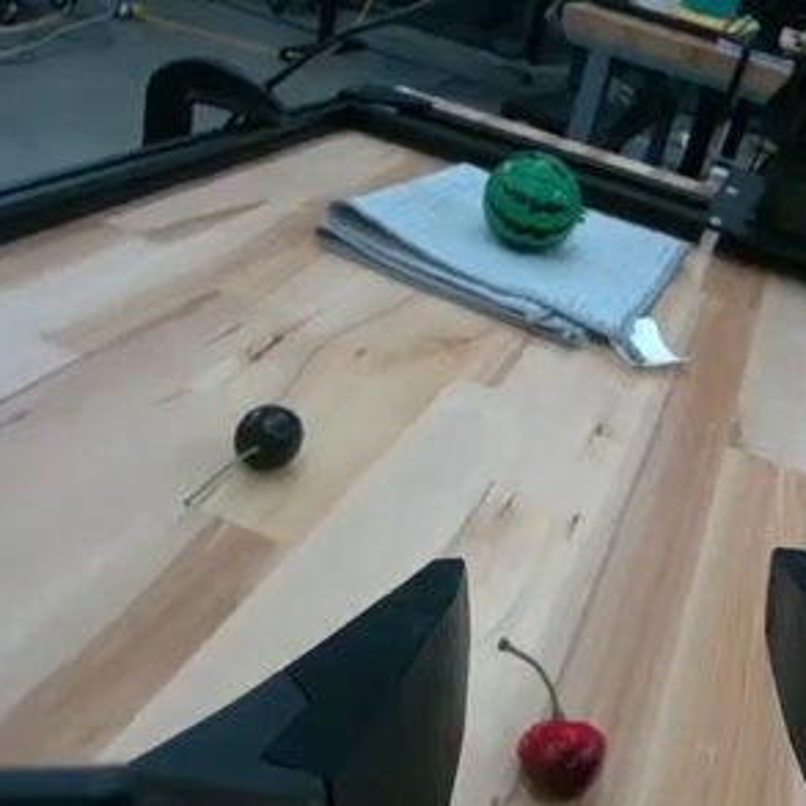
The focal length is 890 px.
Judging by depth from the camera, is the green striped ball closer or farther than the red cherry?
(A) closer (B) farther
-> (B)
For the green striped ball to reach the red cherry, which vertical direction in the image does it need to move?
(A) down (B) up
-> (A)
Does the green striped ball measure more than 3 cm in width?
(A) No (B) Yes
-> (B)
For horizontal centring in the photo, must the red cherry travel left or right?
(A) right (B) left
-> (B)
